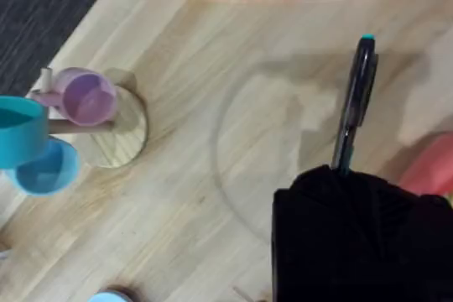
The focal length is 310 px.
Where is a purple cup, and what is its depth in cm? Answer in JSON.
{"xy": [82, 97], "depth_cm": 32.3}
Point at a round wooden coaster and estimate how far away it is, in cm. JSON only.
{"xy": [109, 149], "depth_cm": 37.1}
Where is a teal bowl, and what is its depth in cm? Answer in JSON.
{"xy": [23, 113], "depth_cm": 23.5}
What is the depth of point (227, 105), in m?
0.35
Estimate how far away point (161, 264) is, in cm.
38.2
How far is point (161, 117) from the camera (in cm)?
36.3
